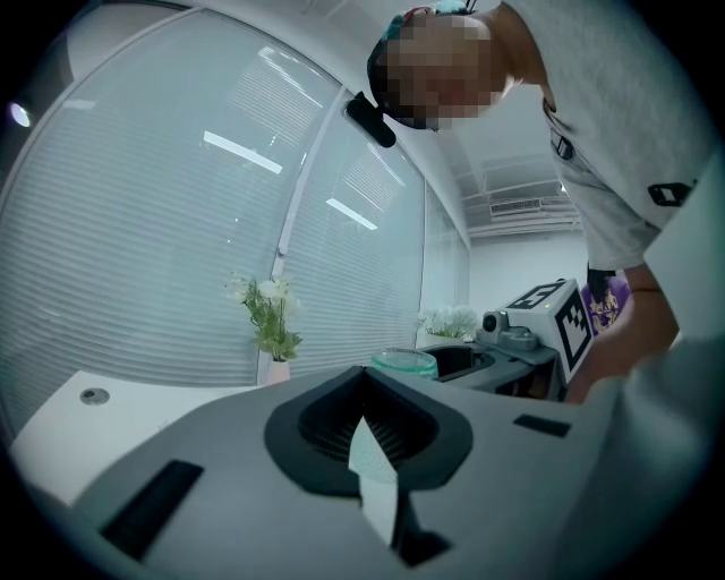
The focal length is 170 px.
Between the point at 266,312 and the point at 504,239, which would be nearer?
the point at 266,312

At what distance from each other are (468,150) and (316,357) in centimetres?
305.9

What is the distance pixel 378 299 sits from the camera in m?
0.95

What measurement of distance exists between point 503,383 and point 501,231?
12.224ft

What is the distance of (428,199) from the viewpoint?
1.50 metres

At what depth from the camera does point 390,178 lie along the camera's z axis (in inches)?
41.03

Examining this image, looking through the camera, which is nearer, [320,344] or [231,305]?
[231,305]

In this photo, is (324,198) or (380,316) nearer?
(324,198)

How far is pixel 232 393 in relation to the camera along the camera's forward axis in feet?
1.07

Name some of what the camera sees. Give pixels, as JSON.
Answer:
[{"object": "small round fitting", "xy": [94, 395]}]

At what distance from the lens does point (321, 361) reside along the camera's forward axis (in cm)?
68.2

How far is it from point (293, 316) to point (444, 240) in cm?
191.1

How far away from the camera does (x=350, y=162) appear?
78.7 centimetres

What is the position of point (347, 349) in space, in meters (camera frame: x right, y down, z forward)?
(-0.069, 0.279, 0.788)

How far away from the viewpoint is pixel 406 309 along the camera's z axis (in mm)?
1160

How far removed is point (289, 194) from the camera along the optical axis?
1.864 feet

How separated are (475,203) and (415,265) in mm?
2779

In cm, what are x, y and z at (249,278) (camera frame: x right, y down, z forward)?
(-35.7, -4.1, 48.8)
